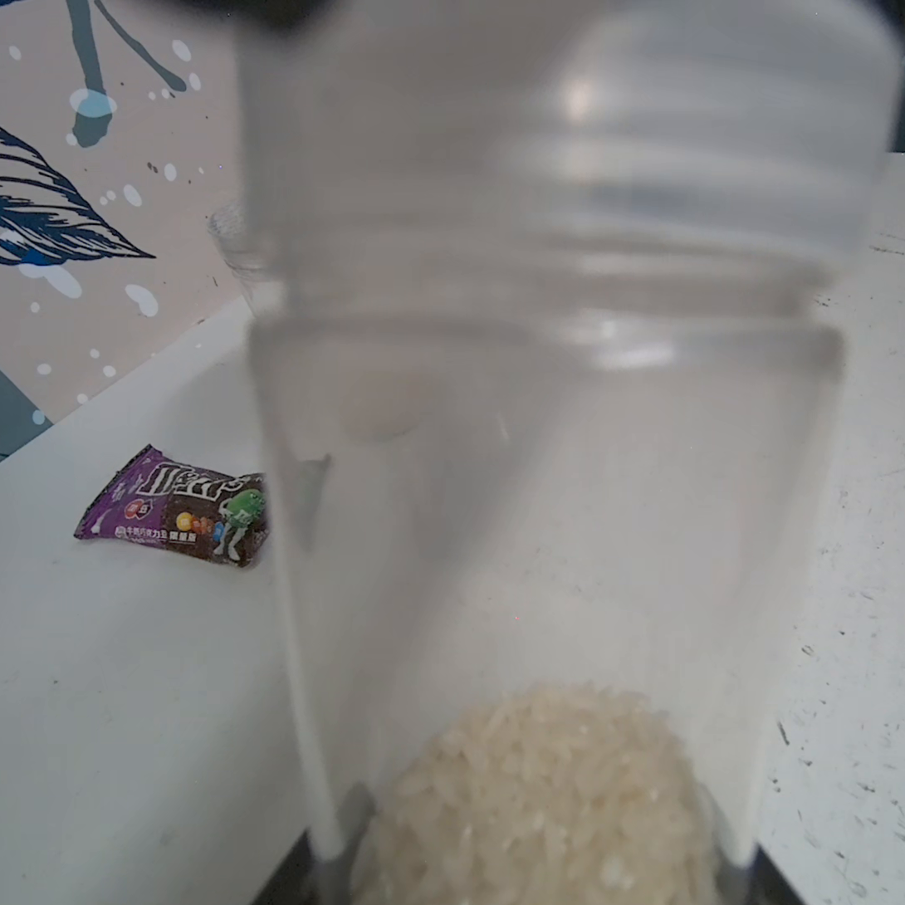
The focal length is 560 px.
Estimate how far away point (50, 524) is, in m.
0.336
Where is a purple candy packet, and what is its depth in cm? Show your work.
Position in the image: (190, 510)
Edges: (168, 549), (183, 464)
Size in the image = sqrt((183 - 168)**2 + (549 - 464)**2) = 86 px
Physical size ~ 4.5 cm
Distance from the camera = focal length * physical size / size in the image = 560 * 4.5 / 86 = 29.3 cm
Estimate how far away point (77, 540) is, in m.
0.321
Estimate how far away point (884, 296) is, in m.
0.350
